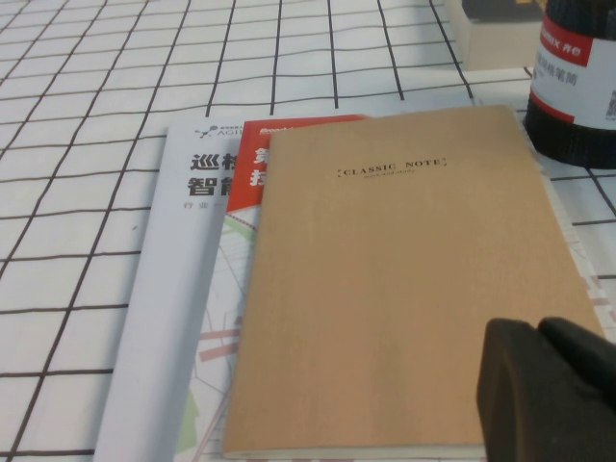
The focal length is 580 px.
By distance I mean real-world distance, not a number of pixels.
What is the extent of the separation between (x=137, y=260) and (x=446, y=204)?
171 millimetres

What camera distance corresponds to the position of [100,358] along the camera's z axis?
280 mm

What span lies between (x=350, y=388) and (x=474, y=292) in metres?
0.070

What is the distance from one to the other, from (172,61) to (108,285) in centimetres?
26.9

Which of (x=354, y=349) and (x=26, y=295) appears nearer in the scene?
(x=354, y=349)

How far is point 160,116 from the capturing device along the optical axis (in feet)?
1.457

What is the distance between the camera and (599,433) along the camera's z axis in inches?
2.96

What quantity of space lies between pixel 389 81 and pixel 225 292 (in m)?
0.233

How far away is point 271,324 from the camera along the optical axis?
25.8 cm

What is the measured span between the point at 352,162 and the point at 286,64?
0.589ft

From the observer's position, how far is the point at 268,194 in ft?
1.071

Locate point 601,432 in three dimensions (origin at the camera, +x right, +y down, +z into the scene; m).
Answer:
(0.037, 0.025, 0.075)

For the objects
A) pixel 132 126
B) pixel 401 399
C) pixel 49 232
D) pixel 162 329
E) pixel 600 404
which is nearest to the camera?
pixel 600 404

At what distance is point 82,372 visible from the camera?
0.275m

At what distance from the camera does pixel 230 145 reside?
0.397 m

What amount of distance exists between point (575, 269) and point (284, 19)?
0.392m

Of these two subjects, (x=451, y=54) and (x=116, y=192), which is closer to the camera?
(x=116, y=192)

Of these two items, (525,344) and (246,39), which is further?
(246,39)

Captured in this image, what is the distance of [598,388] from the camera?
88 millimetres

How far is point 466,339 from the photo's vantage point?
0.779ft

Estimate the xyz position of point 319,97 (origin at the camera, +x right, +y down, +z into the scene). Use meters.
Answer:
(0.006, -0.103, 0.434)

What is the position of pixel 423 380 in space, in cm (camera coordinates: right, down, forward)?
(4.4, 5.6, 22.7)

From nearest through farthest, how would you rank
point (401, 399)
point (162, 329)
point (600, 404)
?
point (600, 404) → point (401, 399) → point (162, 329)
